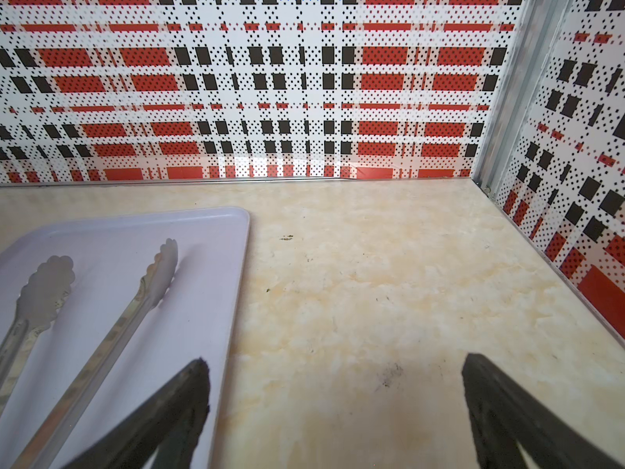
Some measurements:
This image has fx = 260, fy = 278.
(1) Length of the straight line joining pixel (276, 251) and pixel (253, 174)?
a. 63 millimeters
b. 242 millimeters
c. 32 millimeters
d. 123 millimeters
Solution: b
(2) Please tell me the depth of pixel (76, 202) as seen from the camera.
a. 797 millimeters
b. 432 millimeters
Solution: b
(3) I want to know how far pixel (276, 251) is from the camera.
a. 318 millimeters
b. 772 millimeters
c. 496 millimeters
Solution: a
(4) Estimate the extra distance from the camera to pixel (556, 112) compared with pixel (309, 405).
a. 18 millimeters
b. 130 millimeters
c. 67 millimeters
d. 34 millimeters
Solution: b
(5) How far off is pixel (181, 217) from whoever took this picture?
a. 371 millimeters
b. 182 millimeters
Solution: a
(6) Compared with pixel (253, 174), is pixel (219, 232) closer to the camera?
a. No
b. Yes
Solution: b
(7) Find the distance between pixel (76, 202) and pixel (219, 232).
a. 120 millimeters
b. 260 millimeters
Solution: b
